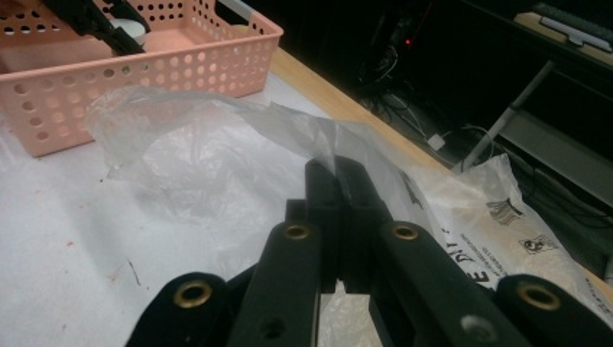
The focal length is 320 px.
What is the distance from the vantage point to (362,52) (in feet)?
5.129

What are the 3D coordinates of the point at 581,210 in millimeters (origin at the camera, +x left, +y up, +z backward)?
(-1415, -191, -1599)

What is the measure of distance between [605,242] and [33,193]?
2.060 metres

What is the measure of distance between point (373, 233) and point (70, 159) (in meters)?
0.306

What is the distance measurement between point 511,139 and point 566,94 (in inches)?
10.77

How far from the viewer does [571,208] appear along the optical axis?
5.244 ft

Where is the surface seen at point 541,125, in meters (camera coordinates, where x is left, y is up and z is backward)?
(-1.023, 0.209, -1.355)

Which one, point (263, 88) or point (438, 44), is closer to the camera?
point (263, 88)

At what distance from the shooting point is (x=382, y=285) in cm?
7.4

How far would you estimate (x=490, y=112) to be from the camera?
1476mm

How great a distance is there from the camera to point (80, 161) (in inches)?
11.06

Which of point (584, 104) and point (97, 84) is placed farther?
point (584, 104)

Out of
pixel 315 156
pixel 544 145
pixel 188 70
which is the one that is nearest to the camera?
pixel 315 156

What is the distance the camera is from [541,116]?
134.6 centimetres

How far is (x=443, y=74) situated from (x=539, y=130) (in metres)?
0.579

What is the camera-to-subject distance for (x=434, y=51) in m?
1.769

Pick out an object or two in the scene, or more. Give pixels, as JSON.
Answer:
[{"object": "bag", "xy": [239, 155]}]

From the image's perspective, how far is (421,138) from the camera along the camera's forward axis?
1728 mm
